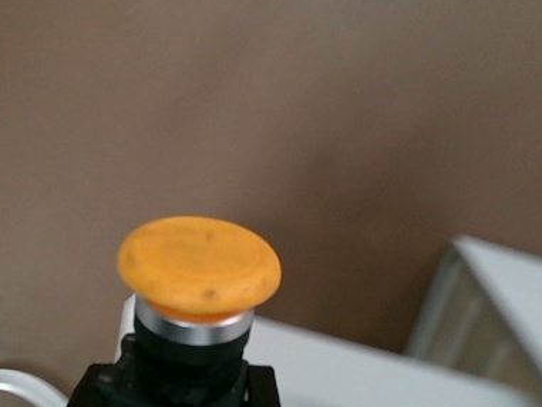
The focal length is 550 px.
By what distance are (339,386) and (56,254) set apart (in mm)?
375

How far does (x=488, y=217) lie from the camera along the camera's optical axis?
484mm

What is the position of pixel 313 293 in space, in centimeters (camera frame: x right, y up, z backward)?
(3.9, -8.4, -51.9)

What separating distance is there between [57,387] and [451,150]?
18.32 inches

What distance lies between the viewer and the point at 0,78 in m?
0.48

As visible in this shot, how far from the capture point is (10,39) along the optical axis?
469 millimetres

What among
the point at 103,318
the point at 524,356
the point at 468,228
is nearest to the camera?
the point at 524,356

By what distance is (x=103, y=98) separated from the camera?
0.48 metres

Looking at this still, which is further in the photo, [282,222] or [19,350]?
[19,350]

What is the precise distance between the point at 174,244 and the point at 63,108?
40.1 cm

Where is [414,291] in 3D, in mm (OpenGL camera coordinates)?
(128, -79, -510)

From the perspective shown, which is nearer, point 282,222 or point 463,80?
point 463,80

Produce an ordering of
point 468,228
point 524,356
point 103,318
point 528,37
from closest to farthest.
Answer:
point 524,356
point 528,37
point 468,228
point 103,318

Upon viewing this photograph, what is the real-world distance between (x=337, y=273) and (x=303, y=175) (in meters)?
0.10

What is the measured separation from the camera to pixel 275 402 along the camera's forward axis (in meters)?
0.14

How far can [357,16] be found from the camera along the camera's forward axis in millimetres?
443

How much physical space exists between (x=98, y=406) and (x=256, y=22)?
1.231 feet

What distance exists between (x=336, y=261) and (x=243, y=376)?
37.1cm

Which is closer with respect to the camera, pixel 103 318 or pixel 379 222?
pixel 379 222

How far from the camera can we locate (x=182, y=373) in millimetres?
127

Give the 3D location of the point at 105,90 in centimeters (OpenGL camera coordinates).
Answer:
(-14.6, 10.0, -47.6)

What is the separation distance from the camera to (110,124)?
0.49 m

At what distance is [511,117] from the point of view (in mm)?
457
